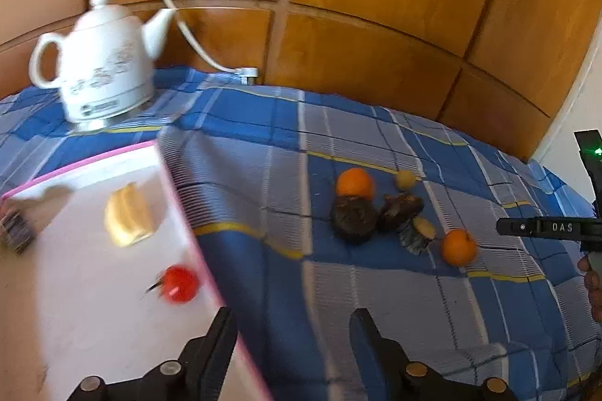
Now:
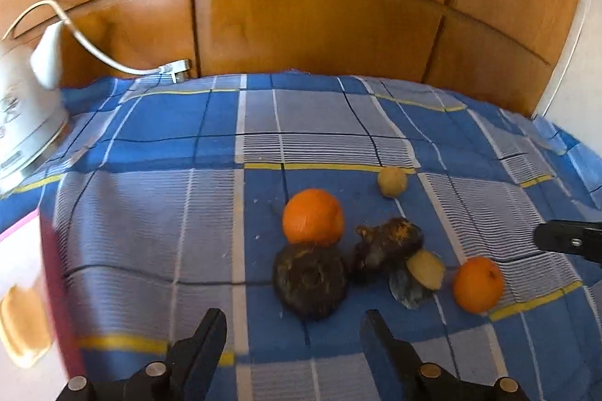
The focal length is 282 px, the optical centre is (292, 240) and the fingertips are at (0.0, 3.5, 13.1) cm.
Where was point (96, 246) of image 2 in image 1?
[209, 172]
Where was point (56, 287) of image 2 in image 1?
[174, 191]
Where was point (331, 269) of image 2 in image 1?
[368, 213]
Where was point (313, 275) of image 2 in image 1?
[358, 213]
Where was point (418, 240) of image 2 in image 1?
[421, 205]
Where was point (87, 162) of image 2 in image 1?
[183, 124]
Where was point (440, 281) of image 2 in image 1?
[433, 236]
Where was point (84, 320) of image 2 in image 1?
[199, 215]
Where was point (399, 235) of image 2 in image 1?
[410, 199]
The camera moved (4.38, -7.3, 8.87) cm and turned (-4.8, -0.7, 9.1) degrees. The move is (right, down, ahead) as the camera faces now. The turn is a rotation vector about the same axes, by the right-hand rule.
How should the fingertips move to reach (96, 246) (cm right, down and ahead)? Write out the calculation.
In image 1: (209, 172)
Lens distortion: too large to triangulate
Depth by eye ~ 15.4 cm
Right of the camera ~ -12.9 cm
Down from the camera ~ 0.4 cm
Offset = (right, down, depth) - fingertips = (-12.9, 0.4, 15.4) - (0.0, 3.5, 13.1) = (-12.9, -3.1, 2.3) cm
Would closing now pinch that exact spot? no
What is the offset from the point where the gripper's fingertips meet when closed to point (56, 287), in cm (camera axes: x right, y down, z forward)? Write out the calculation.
In image 1: (174, 191)
Lens distortion: too large to triangulate
Depth by eye ~ 12.9 cm
Right of the camera ~ -14.8 cm
Down from the camera ~ 3.0 cm
Offset = (right, down, depth) - fingertips = (-14.8, 3.0, 12.9) - (0.0, 3.5, 13.1) = (-14.8, -0.5, -0.2) cm
Would closing now pinch that exact spot? no
